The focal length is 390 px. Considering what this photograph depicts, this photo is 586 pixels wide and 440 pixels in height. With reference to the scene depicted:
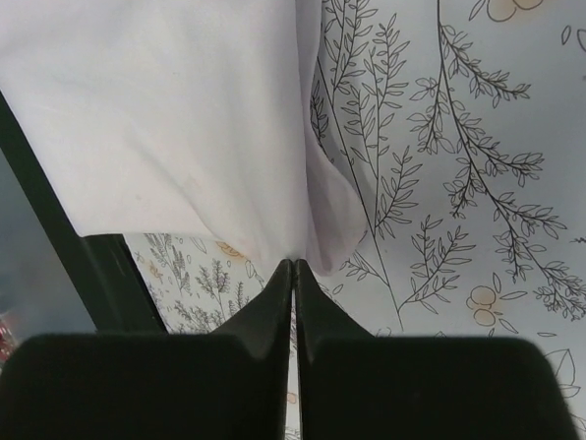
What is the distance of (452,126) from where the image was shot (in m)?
0.13

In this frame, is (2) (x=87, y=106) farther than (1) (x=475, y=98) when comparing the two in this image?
Yes

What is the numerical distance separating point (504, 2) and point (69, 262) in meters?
0.40

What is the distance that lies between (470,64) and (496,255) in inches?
2.69

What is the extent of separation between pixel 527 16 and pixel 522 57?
0.01 metres

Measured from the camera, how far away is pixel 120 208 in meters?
0.22

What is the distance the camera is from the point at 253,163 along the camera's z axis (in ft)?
0.49

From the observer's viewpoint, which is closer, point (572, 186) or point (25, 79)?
point (572, 186)

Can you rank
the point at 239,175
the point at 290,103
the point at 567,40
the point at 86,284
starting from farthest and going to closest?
1. the point at 86,284
2. the point at 239,175
3. the point at 290,103
4. the point at 567,40

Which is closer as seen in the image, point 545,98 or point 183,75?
point 545,98

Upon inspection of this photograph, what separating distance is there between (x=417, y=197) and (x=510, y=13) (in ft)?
0.22

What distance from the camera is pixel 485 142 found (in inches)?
5.00

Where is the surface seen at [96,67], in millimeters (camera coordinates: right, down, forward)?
(-89, -69, 174)

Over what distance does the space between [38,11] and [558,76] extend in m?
0.21

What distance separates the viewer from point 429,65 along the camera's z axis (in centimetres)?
12.6

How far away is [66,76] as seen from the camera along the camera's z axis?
0.604ft

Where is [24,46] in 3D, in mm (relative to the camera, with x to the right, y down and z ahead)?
(-128, -82, 183)

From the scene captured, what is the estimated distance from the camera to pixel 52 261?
39.8 cm

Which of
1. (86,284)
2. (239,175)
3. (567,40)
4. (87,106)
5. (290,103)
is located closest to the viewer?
(567,40)

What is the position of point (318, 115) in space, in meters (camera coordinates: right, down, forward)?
(0.010, -0.042, 0.157)

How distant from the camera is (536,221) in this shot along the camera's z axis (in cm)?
12.8

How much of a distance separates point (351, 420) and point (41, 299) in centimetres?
55.4

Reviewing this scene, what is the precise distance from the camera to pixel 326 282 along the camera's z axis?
0.20 m
